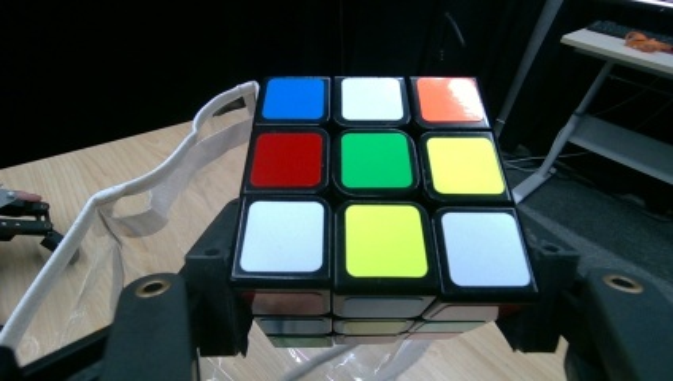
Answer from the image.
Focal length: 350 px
quick q: the point at (146, 107) under 25 inches from the cam? Write 1 for yes and 0 for no.
0
Please estimate how far the point at (146, 107) lies from the point at (486, 169). No need to be exact. Don't use digits.
forty-eight inches
What is the true 3D distance from the point at (578, 202) to the point at (456, 350)? No need to be exact. Don't use digits.
sixty-six inches
How far back from the lens is the point at (486, 169)? No need to be exact. Don't use digits.
three inches
